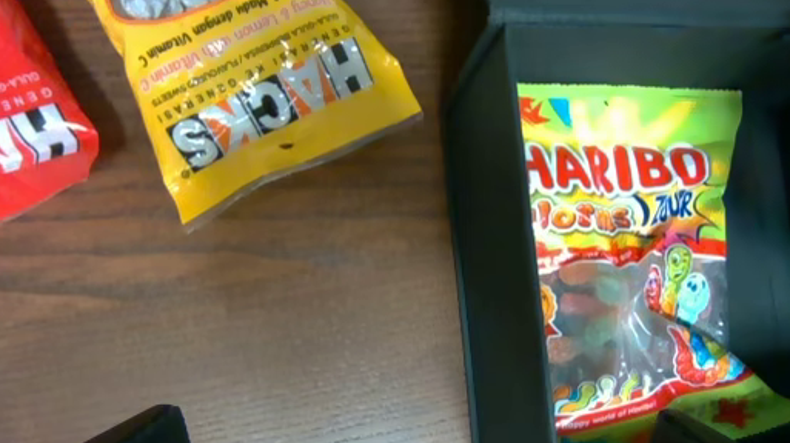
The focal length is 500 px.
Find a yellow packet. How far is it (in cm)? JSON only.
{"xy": [267, 80], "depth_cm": 20.9}
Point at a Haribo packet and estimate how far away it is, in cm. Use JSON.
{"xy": [630, 143], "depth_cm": 23.9}
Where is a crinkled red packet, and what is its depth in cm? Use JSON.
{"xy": [6, 139], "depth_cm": 18.6}
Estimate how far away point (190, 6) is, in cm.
20.1
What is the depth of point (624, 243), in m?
0.230
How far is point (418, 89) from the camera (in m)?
0.248
